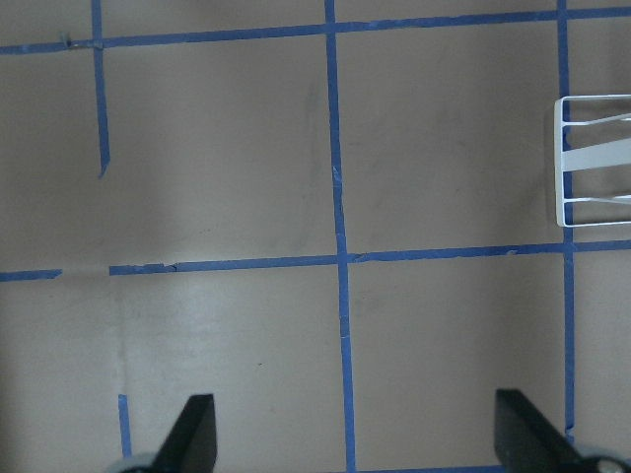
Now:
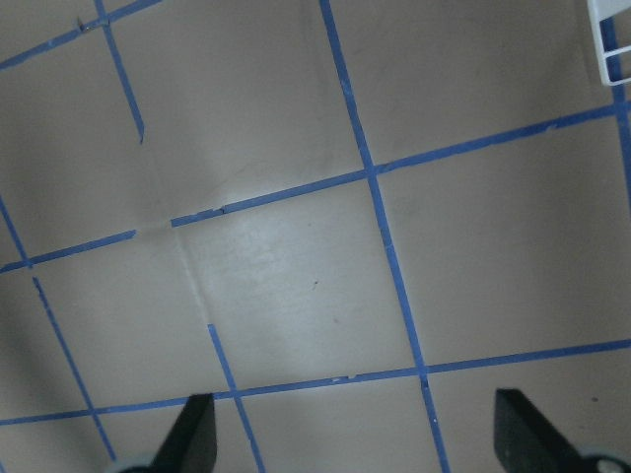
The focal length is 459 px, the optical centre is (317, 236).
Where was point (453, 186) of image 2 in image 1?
[418, 288]
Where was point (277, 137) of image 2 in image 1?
[255, 204]
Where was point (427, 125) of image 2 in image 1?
[405, 226]
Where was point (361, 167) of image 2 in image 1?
[334, 252]
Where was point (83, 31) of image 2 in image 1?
[69, 46]
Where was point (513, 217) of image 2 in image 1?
[467, 328]
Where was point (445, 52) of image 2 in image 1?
[432, 165]
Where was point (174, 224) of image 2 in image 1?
[112, 272]
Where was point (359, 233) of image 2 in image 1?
[318, 318]
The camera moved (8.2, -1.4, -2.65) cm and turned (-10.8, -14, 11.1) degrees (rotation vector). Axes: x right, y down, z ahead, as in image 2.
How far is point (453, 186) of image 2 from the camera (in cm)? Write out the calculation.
Same point in image 1: (418, 288)
Lens distortion: small
With the camera's turn undone = (418, 288) rotated by (10.8, 14, -11.1) degrees = (545, 168)
Parallax in x = 545 - 453 = 92 px
Pixels from centre = 545 - 317 = 228 px
Depth = (focal length × move right - pixels from centre × move ahead) / parallax = (459 × 8.2 - 228 × (-2.65)) / 92 = (3763.8 - (-604.2)) / 92 = 4368 / 92 = 47.5 cm
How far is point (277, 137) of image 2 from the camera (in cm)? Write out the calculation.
Same point in image 1: (255, 204)
Lens distortion: small
With the camera's turn undone = (255, 204) rotated by (10.8, 14, -11.1) degrees = (353, 117)
Parallax in x = 353 - 277 = 76 px
Pixels from centre = 353 - 317 = 36 px
Depth = (focal length × move right - pixels from centre × move ahead) / parallax = (459 × 8.2 - 36 × (-2.65)) / 76 = (3763.8 - (-95.4)) / 76 = 3859.2 / 76 = 50.8 cm
